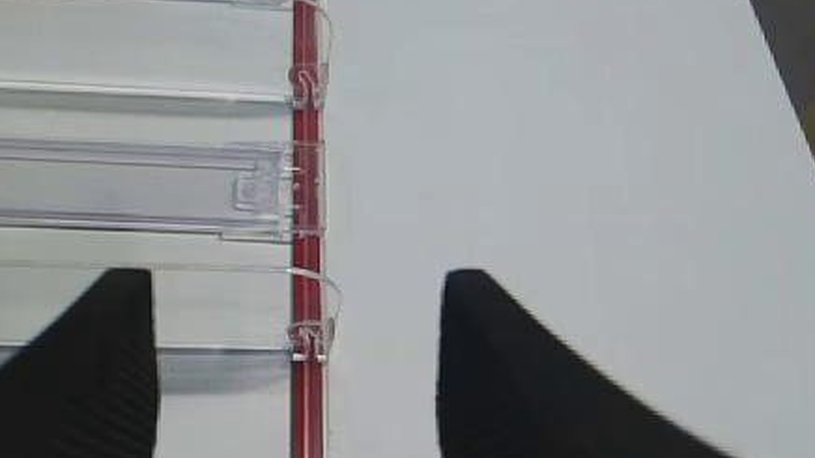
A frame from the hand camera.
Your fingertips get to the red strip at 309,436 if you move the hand 0.3 centimeters right, 12.6 centimeters down and 12.4 centimeters forward.
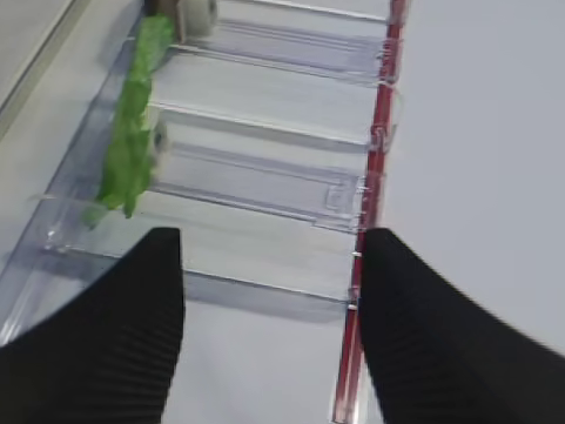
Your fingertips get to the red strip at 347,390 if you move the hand 3.5 centimeters right, 14.5 centimeters down and 10.7 centimeters forward.
